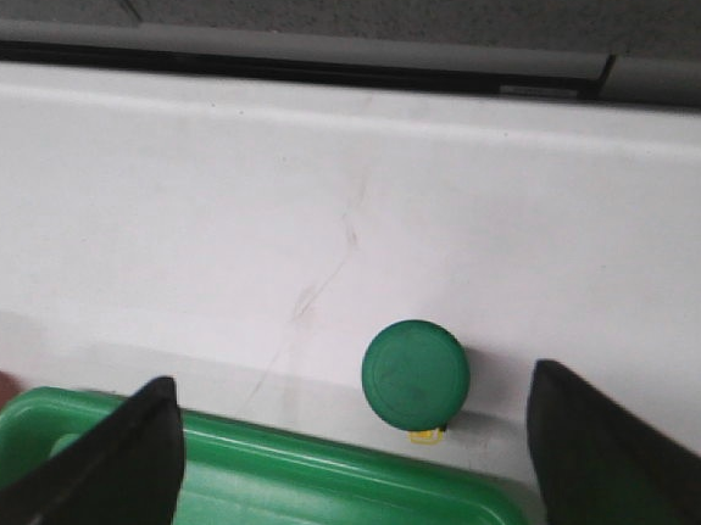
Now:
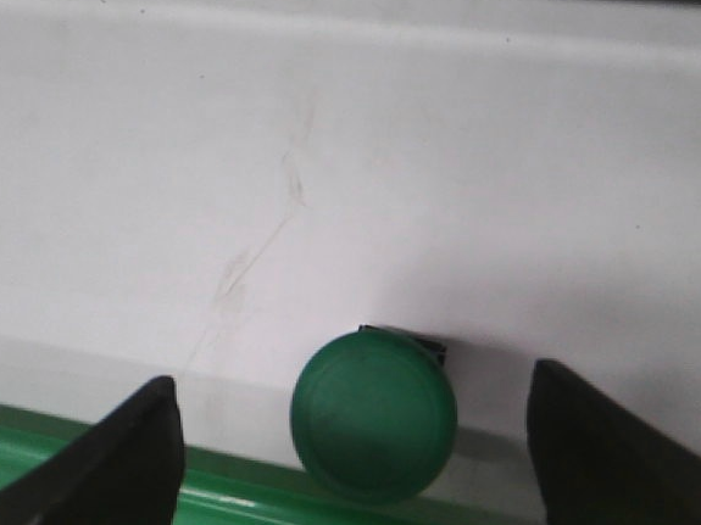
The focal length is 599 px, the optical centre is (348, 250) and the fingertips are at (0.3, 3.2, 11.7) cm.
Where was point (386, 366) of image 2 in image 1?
[424, 340]
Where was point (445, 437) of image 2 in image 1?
[461, 386]
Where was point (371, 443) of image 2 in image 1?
[414, 389]
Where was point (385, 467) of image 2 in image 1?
[423, 404]
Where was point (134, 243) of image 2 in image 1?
[231, 278]
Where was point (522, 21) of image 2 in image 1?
[516, 121]
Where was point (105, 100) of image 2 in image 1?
[213, 175]
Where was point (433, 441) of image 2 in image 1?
[454, 389]
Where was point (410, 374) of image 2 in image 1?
[440, 346]
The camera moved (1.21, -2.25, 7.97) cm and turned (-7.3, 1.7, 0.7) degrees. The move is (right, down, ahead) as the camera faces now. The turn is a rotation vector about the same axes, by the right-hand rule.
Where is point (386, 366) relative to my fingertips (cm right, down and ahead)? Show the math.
Same point in image 1: (424, 340)
Lens distortion: small
Without the rotation = (424, 340) rotated by (7.3, -1.7, -0.7) degrees = (406, 262)
Shift in y = 262 - 366 = -104 px
Pixels from centre = 262 - 250 = 12 px
Depth = (focal length * move down - pixels from centre * move ahead) / shift = (599 * (-2.25) - 12 * 7.97) / (-104) = (-1347.75 - 95.64) / (-104) = -1443.39 / (-104) = 13.9 cm
Right of the camera = (x - centre x) * depth / focal length = (386 - 348) * 13.9 / 599 = 0.9 cm
Down from the camera = (y - centre y) * depth / focal length = (366 - 250) * 13.9 / 599 = 2.7 cm
From the fingertips = (right, down, depth) - fingertips = (0.9, 2.7, 13.9) - (0.3, 3.2, 11.7) = (0.6, -0.5, 2.2) cm
Between the fingers? no
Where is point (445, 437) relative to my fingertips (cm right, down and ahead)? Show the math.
Same point in image 1: (461, 386)
Lens distortion: small
Without the rotation = (461, 386) rotated by (7.3, -1.7, -0.7) degrees = (442, 306)
Shift in y = 306 - 437 = -131 px
Pixels from centre = 306 - 250 = 56 px
Depth = (focal length * move down - pixels from centre * move ahead) / shift = (599 * (-2.25) - 56 * 7.97) / (-131) = (-1347.75 - 446.32) / (-131) = -1794.07 / (-131) = 13.7 cm
Right of the camera = (x - centre x) * depth / focal length = (445 - 348) * 13.7 / 599 = 2.2 cm
Down from the camera = (y - centre y) * depth / focal length = (437 - 250) * 13.7 / 599 = 4.3 cm
From the fingertips = (right, down, depth) - fingertips = (2.2, 4.3, 13.7) - (0.3, 3.2, 11.7) = (1.9, 1.1, 2.0) cm
Between the fingers? no
